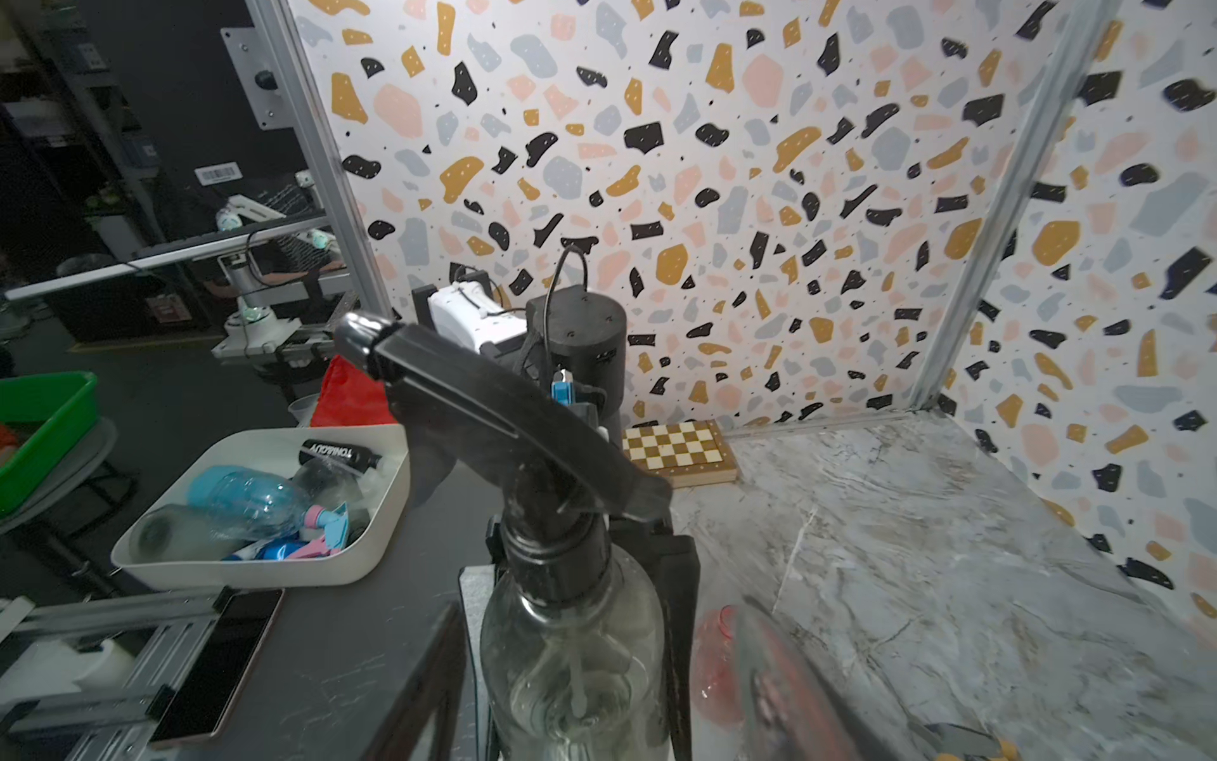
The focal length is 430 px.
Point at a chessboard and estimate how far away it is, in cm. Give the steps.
Pixel: (682, 453)
Endpoints: (676, 424), (683, 486)
Apparent size = √((683 − 676)² + (486 − 424)²) = 62 px
Physical size ≈ 11.6 cm
Depth = focal length × physical size ÷ apparent size = 430 × 11.6 ÷ 62 = 80.5 cm
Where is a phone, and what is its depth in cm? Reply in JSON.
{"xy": [196, 715], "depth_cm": 48.6}
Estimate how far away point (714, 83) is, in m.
0.589
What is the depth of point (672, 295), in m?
0.743
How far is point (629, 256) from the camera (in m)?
0.701
